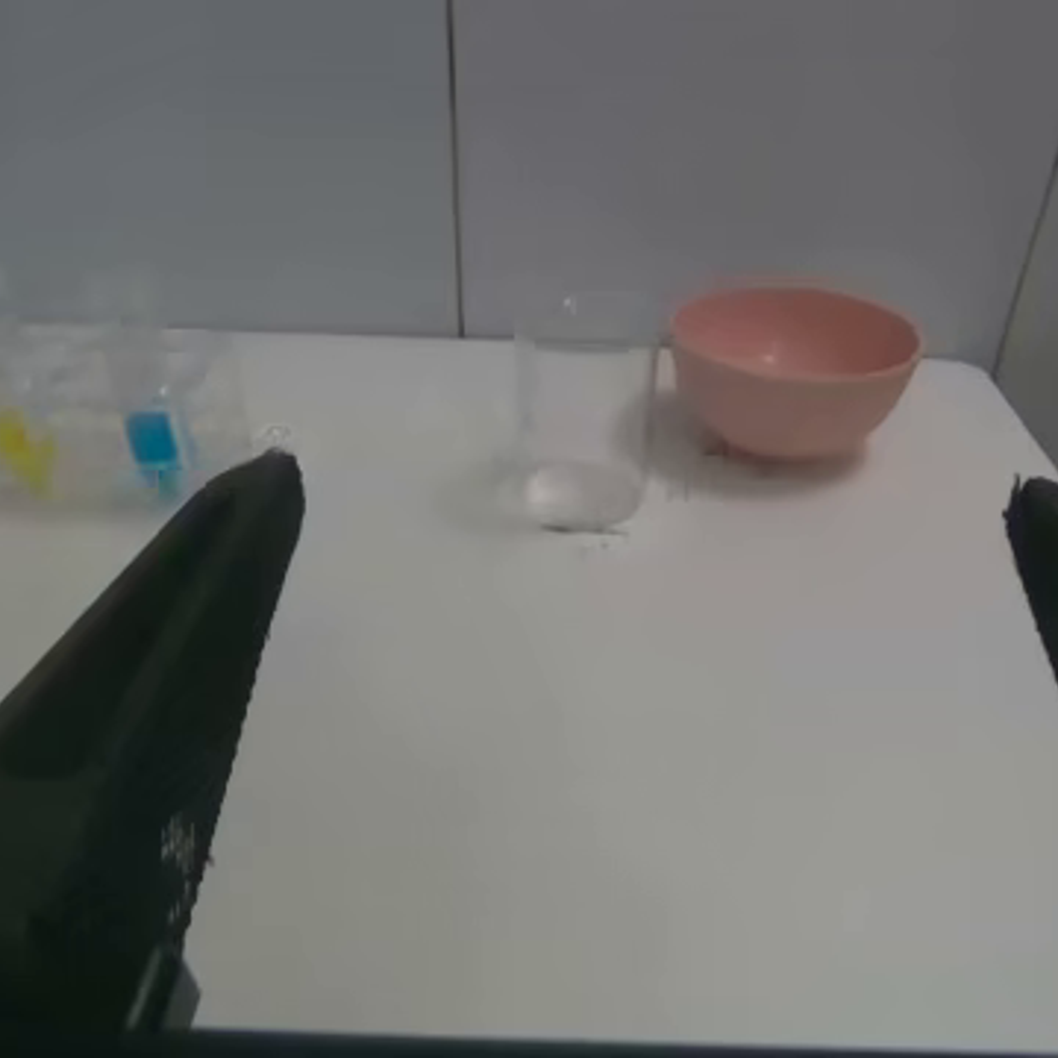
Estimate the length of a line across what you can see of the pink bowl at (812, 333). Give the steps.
Physical span: about 12.8 cm
Opposite edges: (677, 373), (912, 373)
Span in pixels = 912 - 677 = 235 px
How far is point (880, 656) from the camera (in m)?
0.436
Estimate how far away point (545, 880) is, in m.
0.337
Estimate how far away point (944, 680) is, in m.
0.424
